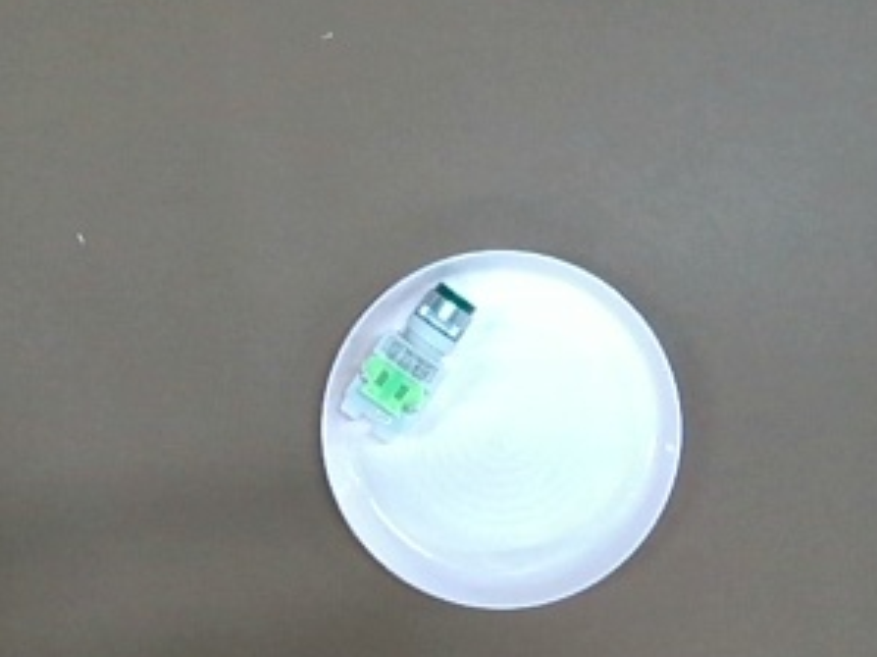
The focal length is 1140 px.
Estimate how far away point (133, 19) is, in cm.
59.1
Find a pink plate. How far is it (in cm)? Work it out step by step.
Location: (528, 502)
Opposite edges: (322, 430), (684, 430)
Apparent size = 684 - 322 = 362 px
Actual size: about 18.7 cm
Depth = focal length * actual size / apparent size = 1140 * 18.7 / 362 = 58.9 cm
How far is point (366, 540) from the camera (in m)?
0.59
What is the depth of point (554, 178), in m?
0.59
